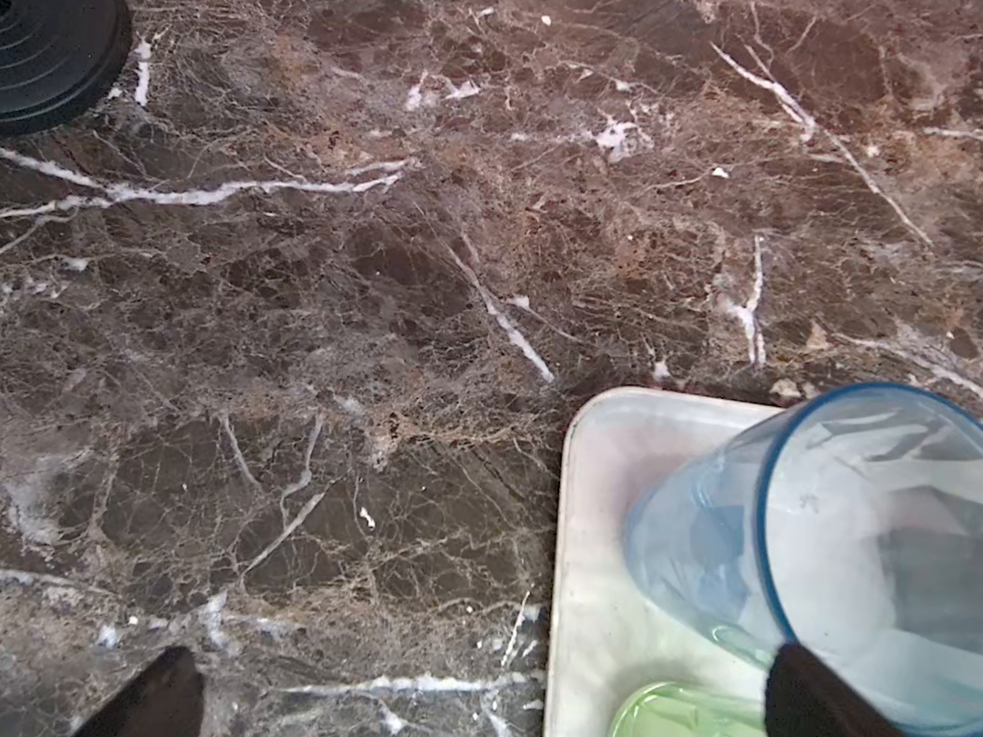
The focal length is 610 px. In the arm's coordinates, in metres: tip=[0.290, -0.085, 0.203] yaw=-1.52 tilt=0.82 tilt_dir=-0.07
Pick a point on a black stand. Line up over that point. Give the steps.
Black stand: pixel (7, 31)
Spot straight below the gripper: (427, 606)
Offset right in the image: about -0.219 m
Offset up in the image: about 0.255 m
Image right, in the arm's axes = (cos(yaw), sin(yaw)) = (cos(-1.52), sin(-1.52)) = (0.051, -0.999)
Image up, in the arm's axes = (-sin(yaw), cos(yaw)) = (0.999, 0.051)
Move = offset right * image right + offset up * image up = -0.219 * (0.051, -0.999) + 0.255 * (0.999, 0.051) = (0.244, 0.232) m
New position = tip + move = (0.290, -0.085) + (0.244, 0.232) = (0.534, 0.147) m
Length of the move = sqrt(0.244^2 + 0.232^2) = 0.337 m
Lined up before moving (within 0.02 m)? 0.337 >= 0.02, so no
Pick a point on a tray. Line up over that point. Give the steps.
Tray: pixel (619, 648)
Spot straight below the gripper: (427, 606)
Offset right in the image: about 0.086 m
Offset up in the image: about -0.017 m
Image right, in the arm's axes = (cos(yaw), sin(yaw)) = (cos(-1.52), sin(-1.52)) = (0.051, -0.999)
Image up, in the arm's axes = (-sin(yaw), cos(yaw)) = (0.999, 0.051)
Move = offset right * image right + offset up * image up = 0.086 * (0.051, -0.999) + (-0.017) * (0.999, 0.051) = (-0.013, -0.087) m
New position = tip + move = (0.290, -0.085) + (-0.013, -0.087) = (0.277, -0.172) m
Length of the move = sqrt((-0.013)^2 + (-0.087)^2) = 0.088 m
Lined up before moving (within 0.02 m)? 0.088 >= 0.02, so no
